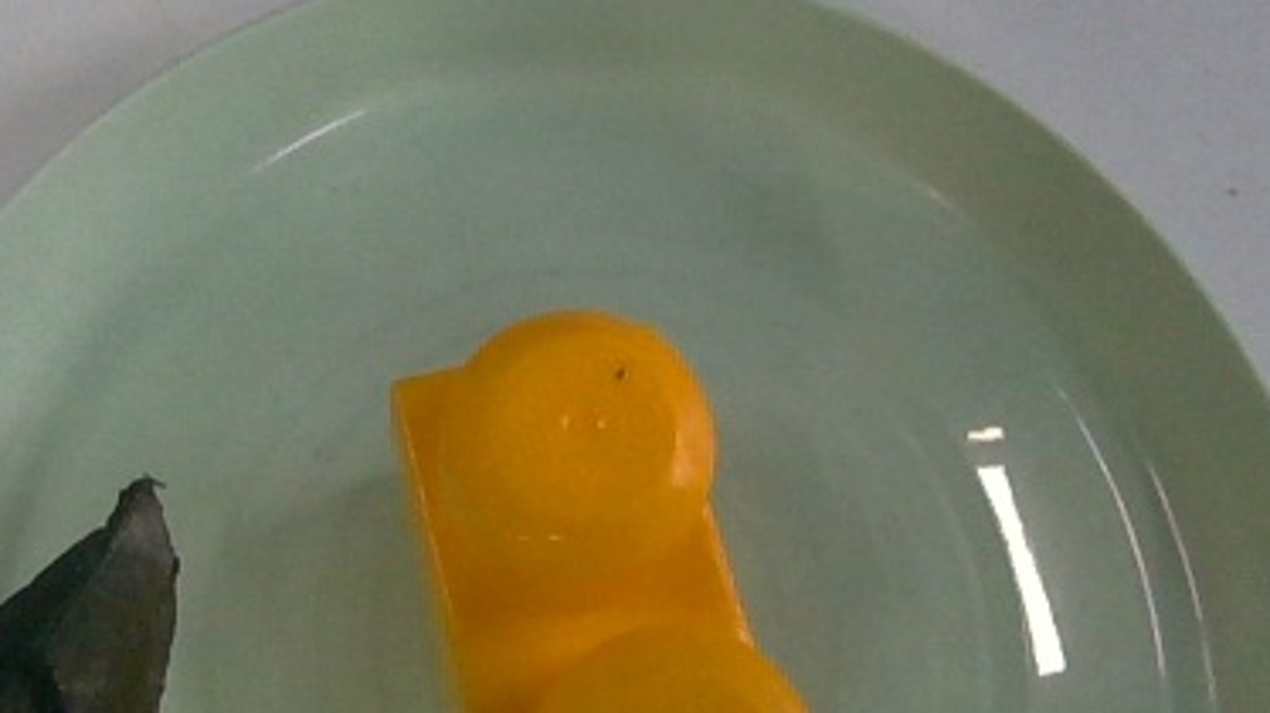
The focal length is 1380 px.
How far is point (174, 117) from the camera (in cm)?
18.3
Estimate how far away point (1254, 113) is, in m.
0.23
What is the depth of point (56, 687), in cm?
8.3
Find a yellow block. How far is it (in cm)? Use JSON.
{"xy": [612, 663], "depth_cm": 12.2}
